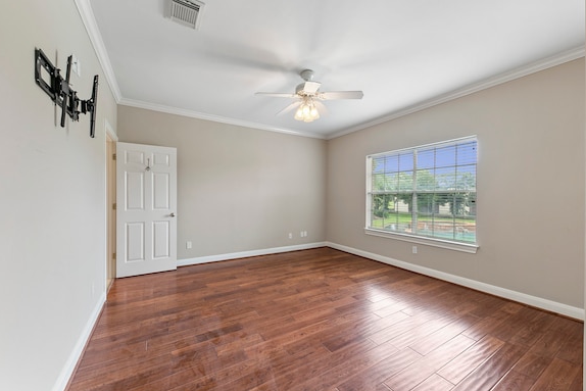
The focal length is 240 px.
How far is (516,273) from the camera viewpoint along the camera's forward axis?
290 cm

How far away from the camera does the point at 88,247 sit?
2.03 metres

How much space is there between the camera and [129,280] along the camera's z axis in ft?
10.8

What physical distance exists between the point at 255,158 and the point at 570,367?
4.50 meters

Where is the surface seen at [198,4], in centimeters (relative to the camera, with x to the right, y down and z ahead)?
(-73, -145, 176)

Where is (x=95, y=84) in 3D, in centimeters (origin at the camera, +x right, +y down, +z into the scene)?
(-157, -88, 180)

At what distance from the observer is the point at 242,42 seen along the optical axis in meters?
2.22

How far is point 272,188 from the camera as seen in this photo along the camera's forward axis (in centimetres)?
500

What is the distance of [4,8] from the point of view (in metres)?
0.88

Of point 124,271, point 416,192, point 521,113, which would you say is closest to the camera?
point 521,113

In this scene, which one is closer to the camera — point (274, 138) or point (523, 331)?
point (523, 331)

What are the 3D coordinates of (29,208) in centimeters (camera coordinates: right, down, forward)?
(-127, 6, 108)

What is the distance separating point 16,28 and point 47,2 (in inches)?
18.1

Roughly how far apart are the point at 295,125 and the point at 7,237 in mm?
4373

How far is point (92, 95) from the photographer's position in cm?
185

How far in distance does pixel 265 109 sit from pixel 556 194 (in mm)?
3775

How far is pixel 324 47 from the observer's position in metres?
2.32

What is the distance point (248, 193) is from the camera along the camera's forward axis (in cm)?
470

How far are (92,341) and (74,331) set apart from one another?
397 millimetres

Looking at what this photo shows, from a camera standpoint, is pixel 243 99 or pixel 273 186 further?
pixel 273 186

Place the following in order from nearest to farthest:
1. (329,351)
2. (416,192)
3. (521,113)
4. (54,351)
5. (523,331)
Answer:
(54,351), (329,351), (523,331), (521,113), (416,192)

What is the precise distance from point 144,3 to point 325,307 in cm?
322

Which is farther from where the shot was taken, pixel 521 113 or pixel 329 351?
pixel 521 113
